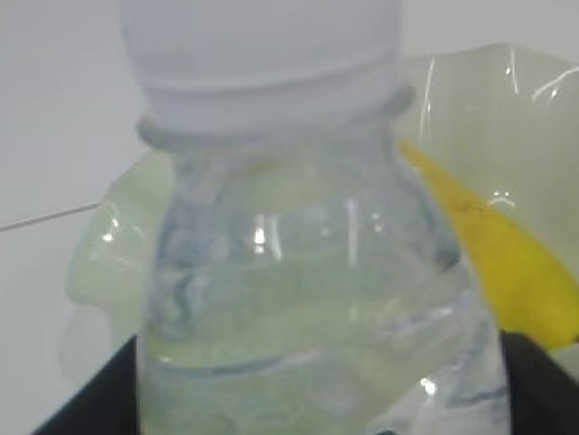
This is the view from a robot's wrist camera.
Prompt: How much depth separates the point at 49,316 from the point at 0,153?
Response: 13.4 centimeters

Prompt: Please report the distance between the lens and the point at 90,195.
Response: 41.6 centimeters

Prompt: If you stretched a string from the point at 542,409 straight to the point at 49,316, how long would it be?
Response: 28.6 centimeters

Prompt: I want the one farther from the camera, the point at 542,409 or the point at 543,66.
Response: The point at 543,66

